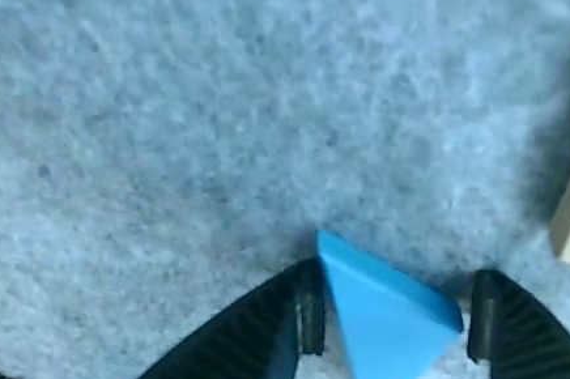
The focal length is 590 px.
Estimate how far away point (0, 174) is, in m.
0.114
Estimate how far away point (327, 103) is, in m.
0.096
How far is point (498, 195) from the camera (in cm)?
10.1
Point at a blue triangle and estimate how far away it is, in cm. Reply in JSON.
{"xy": [386, 331], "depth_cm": 11.2}
